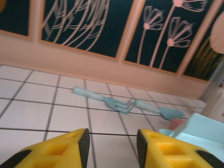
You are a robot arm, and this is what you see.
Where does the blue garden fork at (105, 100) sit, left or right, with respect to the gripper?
Left
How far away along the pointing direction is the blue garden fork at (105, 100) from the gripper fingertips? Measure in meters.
0.327 m
